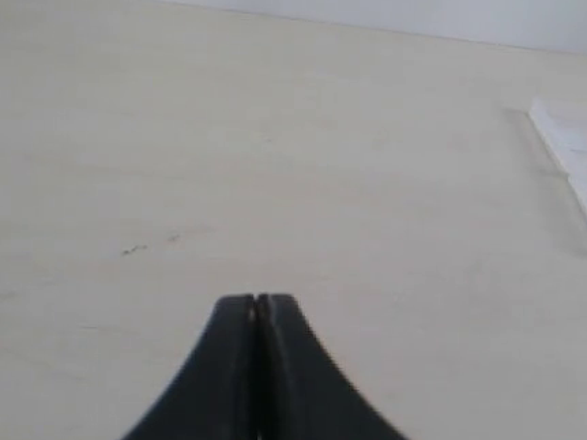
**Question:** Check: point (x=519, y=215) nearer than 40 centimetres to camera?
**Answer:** No.

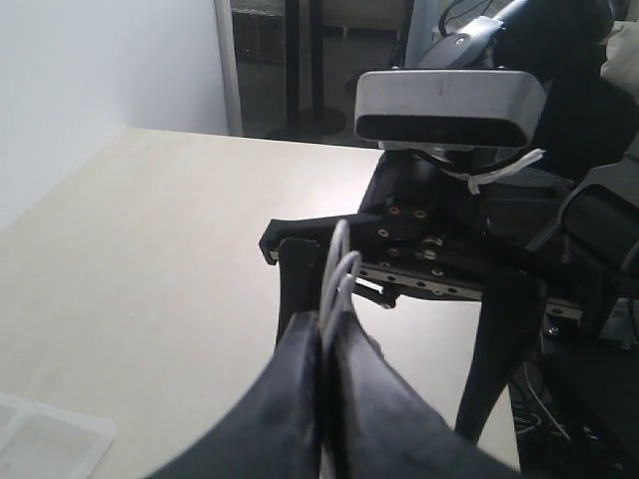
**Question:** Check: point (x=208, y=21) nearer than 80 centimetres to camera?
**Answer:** No.

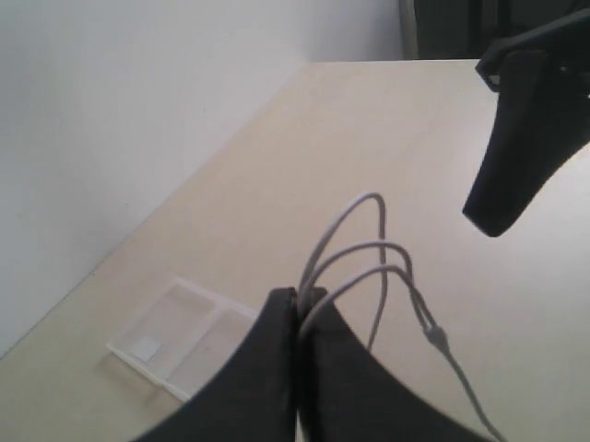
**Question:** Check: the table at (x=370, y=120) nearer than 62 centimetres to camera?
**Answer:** No.

